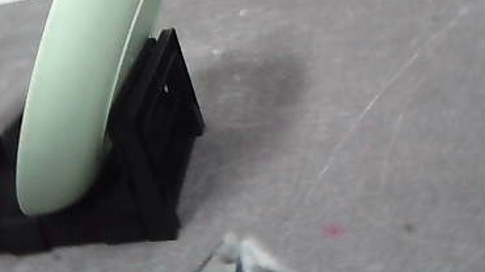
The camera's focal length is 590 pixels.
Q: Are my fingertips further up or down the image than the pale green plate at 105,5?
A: In the image, the fingertips appear further down.
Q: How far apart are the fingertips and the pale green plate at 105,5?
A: I estimate 15.8 cm.
